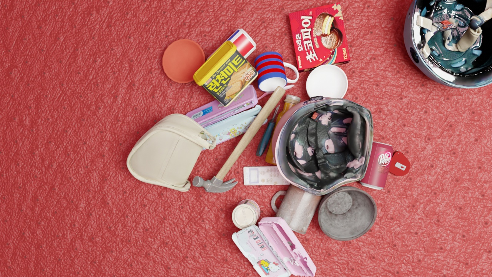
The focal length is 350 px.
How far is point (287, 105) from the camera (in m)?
0.90
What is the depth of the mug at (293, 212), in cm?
91.5
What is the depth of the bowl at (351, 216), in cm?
88.8
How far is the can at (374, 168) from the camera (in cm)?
89.1
